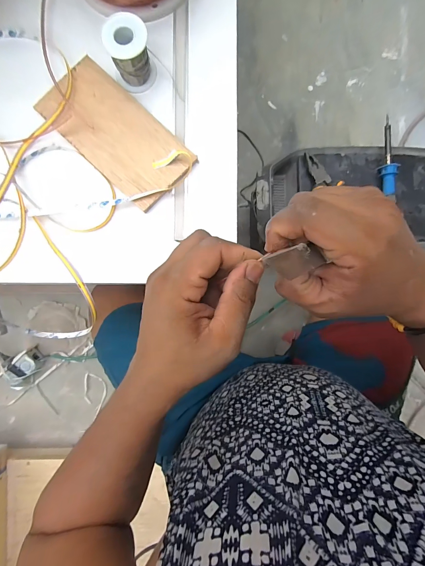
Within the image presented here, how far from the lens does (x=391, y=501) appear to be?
0.192m

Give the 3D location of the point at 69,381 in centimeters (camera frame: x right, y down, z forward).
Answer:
(-39.8, 27.6, 78.7)

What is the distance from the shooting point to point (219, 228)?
35.3 centimetres

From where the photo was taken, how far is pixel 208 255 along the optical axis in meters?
0.188

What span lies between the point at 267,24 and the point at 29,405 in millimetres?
1277

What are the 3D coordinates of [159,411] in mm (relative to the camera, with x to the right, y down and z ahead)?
(-40, 97, 214)

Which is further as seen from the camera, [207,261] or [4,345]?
[4,345]

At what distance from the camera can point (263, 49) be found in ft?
2.677

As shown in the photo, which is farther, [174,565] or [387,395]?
[387,395]

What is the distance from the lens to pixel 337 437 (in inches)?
10.24

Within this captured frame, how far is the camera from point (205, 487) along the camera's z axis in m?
0.221

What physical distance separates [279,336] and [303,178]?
415mm

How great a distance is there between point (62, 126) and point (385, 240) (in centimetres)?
37.8

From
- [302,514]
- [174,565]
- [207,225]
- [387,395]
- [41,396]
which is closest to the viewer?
[174,565]

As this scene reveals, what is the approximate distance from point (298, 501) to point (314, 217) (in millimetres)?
192

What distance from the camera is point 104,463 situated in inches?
9.24

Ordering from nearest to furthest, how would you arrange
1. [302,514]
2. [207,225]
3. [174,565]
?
[174,565], [302,514], [207,225]

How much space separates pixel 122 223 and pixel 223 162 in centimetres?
14.8

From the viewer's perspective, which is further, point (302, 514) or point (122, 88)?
point (122, 88)

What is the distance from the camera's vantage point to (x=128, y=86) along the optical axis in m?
0.362

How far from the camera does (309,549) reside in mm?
169

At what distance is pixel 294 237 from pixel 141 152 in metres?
0.247

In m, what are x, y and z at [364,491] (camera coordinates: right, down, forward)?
(0.111, 0.152, 0.206)
